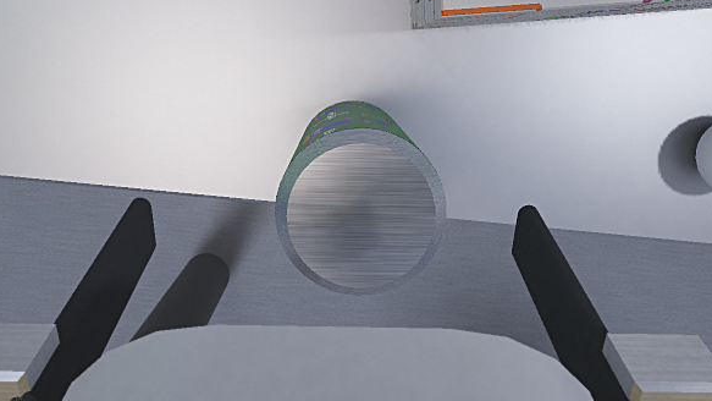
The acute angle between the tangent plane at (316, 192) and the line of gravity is 90 deg.
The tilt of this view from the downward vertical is 13 deg.
